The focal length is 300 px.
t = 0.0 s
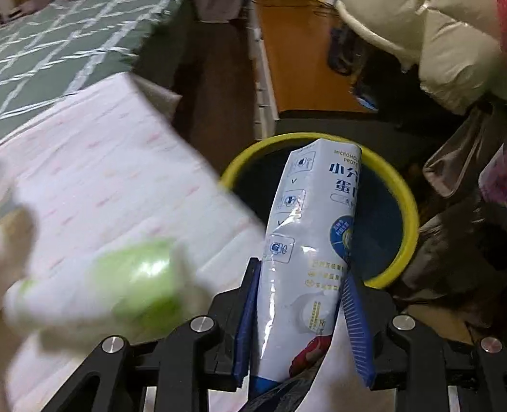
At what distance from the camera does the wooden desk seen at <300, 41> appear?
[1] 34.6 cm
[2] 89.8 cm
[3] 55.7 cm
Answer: 2
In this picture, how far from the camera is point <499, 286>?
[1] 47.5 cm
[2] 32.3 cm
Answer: 1
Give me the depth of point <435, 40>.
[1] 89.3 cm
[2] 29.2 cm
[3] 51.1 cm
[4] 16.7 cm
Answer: 2
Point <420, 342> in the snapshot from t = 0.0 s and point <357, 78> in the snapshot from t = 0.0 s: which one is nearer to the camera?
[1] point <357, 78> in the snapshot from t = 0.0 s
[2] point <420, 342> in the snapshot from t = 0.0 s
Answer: 2
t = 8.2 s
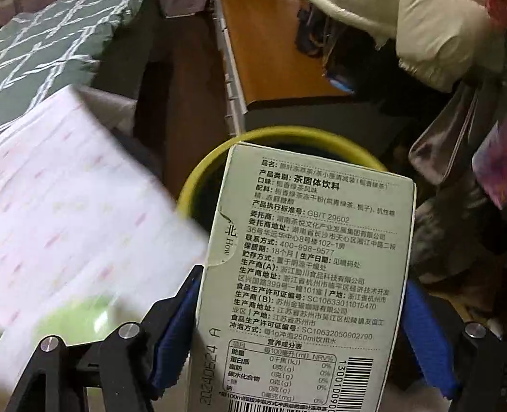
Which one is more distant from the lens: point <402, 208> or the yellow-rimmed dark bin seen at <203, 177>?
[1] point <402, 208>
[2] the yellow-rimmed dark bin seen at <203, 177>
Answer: 2
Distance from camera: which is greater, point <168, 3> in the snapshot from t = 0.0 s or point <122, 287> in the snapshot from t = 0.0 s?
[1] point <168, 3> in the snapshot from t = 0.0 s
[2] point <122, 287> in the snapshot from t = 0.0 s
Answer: 1
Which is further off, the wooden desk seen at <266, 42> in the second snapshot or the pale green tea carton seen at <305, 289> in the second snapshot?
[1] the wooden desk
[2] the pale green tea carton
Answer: 1
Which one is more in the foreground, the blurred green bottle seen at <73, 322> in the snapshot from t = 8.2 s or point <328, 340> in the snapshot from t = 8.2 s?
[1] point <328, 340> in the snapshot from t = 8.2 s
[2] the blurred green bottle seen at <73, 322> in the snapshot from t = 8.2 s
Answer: 1
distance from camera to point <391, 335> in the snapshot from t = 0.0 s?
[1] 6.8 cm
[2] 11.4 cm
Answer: 1
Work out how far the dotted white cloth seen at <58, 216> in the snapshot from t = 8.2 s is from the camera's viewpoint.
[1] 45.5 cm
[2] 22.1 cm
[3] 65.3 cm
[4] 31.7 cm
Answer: 2
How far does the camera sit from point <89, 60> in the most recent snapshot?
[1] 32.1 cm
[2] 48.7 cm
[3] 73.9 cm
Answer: 3
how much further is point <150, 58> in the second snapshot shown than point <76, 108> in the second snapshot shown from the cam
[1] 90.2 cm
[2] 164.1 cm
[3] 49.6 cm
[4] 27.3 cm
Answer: 2
